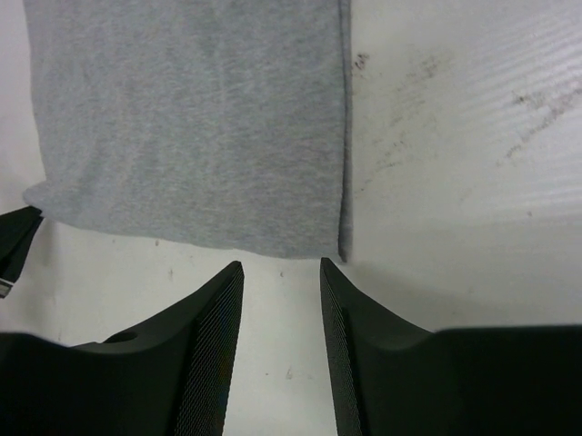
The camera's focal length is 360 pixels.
As for the point at (184, 156) and the point at (340, 246), the farther away is the point at (184, 156).
Between the point at (196, 124) and the point at (496, 163), the greater distance from the camera belongs to the point at (196, 124).
Measured in 3D, the distance from the point at (84, 297) to the point at (196, 124) is twenty-five centimetres.
Looking at the point at (371, 51) and the point at (205, 143), the one further back is the point at (205, 143).
The z-distance from the camera to the point at (84, 297) is thirty-seven centimetres.
